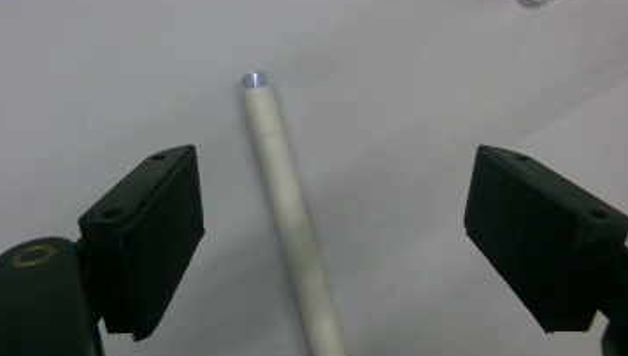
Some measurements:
Prompt: The spot at 341,185 is how far from the camera?
(A) 6.5 inches
(B) 29.6 inches
(C) 62.9 inches
(D) 13.9 inches
Response: A

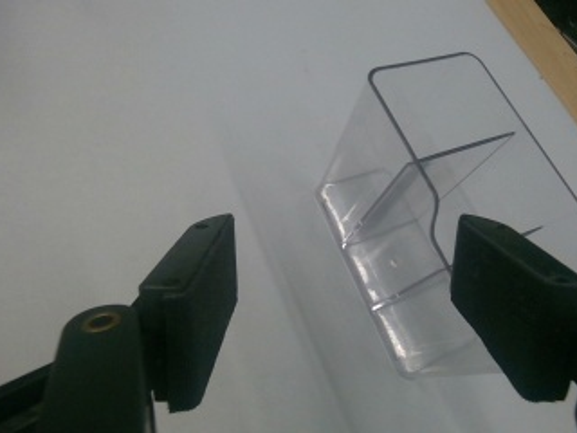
Prompt: The spot at 11,109 is how far from the camera?
(A) 9.3 inches
(B) 17.3 inches
(C) 32.0 inches
Response: A

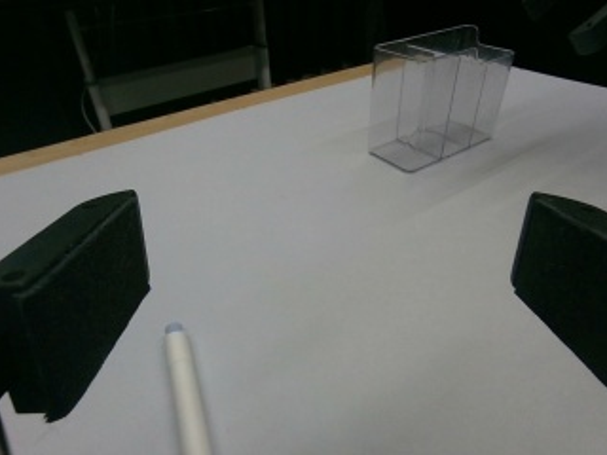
Prompt: The spot at 126,368 is how far from the camera?
(A) 17.8 inches
(B) 35.2 inches
(C) 69.5 inches
(D) 9.0 inches
Response: D

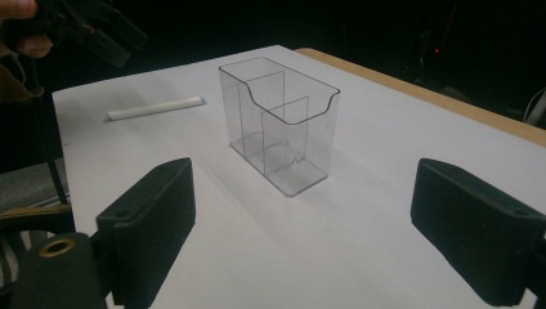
Prompt: The spot at 399,180 is how far from the camera?
(A) 6.1 inches
(B) 12.2 inches
Response: B

